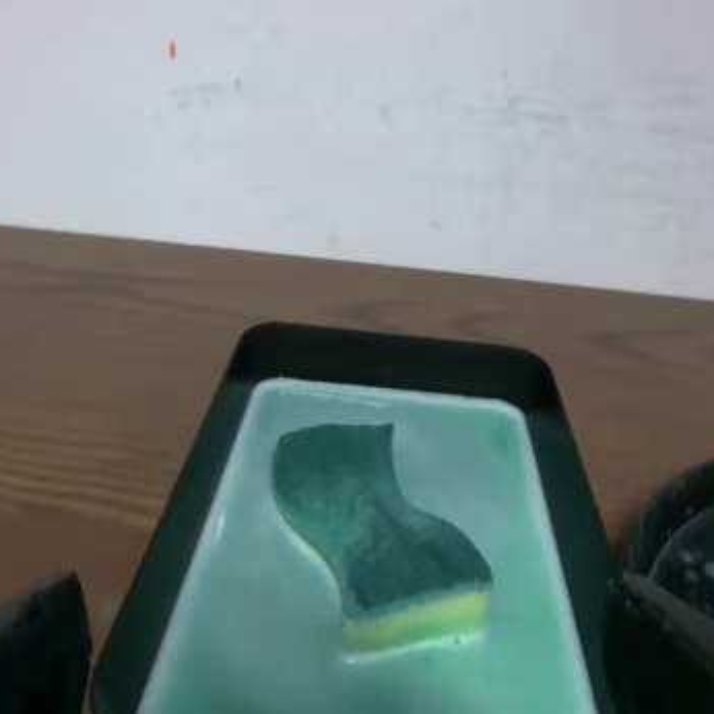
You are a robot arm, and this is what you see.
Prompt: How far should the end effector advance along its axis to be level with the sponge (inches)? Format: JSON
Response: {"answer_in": 5.4}

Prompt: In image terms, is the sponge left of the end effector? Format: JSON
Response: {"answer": false}

